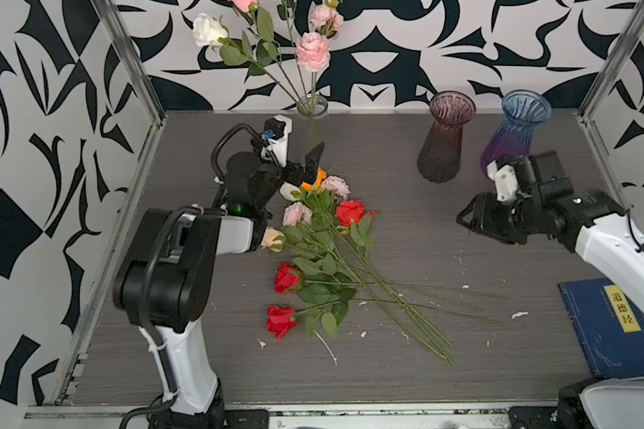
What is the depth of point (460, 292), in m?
0.92
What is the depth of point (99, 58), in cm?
104.7
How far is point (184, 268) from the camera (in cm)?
52.6
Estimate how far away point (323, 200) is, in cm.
102.3
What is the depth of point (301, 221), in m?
0.98
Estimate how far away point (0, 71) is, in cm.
73.2
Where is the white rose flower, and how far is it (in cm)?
(208, 30), 76.6 cm
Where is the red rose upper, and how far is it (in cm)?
(349, 213), 97.8 cm
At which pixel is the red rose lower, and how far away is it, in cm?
(280, 320), 83.8 cm
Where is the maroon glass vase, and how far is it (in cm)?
(442, 144), 101.3 cm
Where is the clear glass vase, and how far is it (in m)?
(311, 105), 0.999 m
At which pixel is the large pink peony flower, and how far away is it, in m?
(312, 49), 0.881 m
